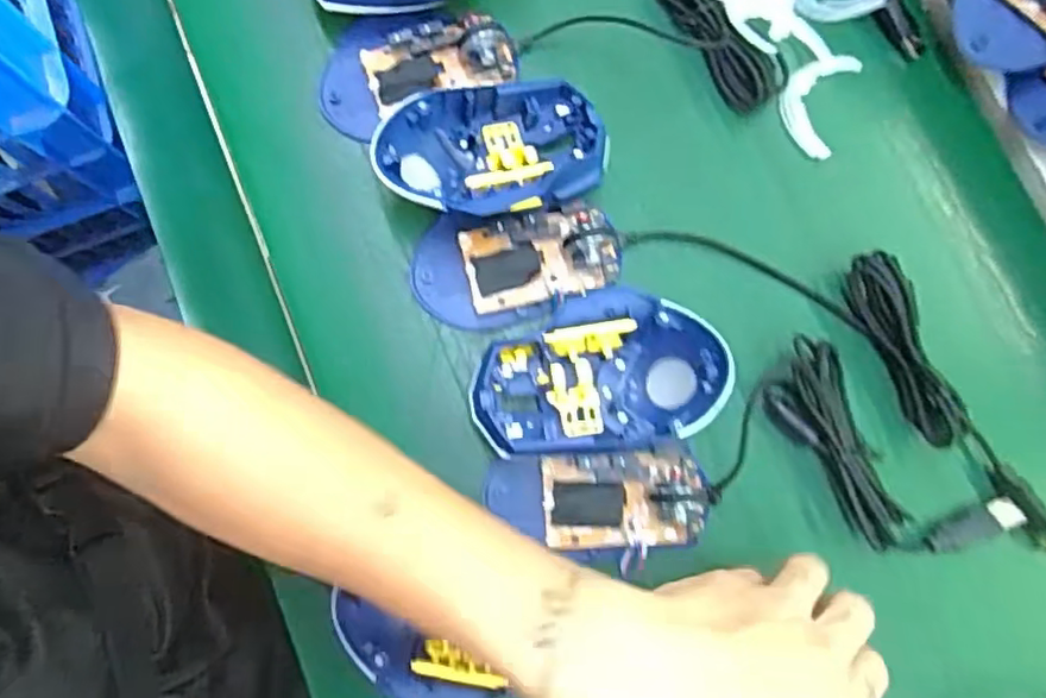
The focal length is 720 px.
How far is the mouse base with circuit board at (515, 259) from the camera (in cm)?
37.3
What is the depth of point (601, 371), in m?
0.34
